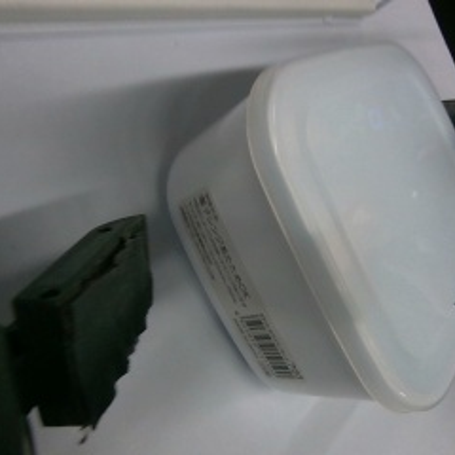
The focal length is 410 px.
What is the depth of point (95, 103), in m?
0.143
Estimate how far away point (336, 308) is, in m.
0.109
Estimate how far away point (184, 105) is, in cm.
17.0
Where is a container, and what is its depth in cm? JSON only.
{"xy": [361, 211], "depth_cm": 12.1}
